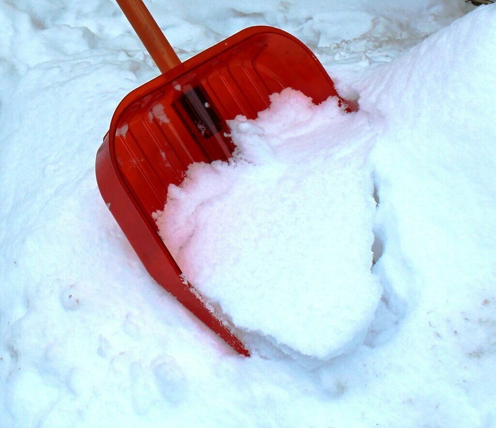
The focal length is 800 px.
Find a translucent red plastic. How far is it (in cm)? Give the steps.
Pixel: (193, 138)
Endpoints: (131, 244), (262, 26)
Apparent span = sqrt((262 - 131)^2 + (244 - 26)^2) = 254 px
Actual span: about 39.0 cm
Depth = focal length * actual span / apparent span = 800 * 39.0 / 254 = 122.8 cm
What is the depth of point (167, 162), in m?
1.239
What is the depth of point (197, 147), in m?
1.254
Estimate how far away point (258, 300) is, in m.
1.141
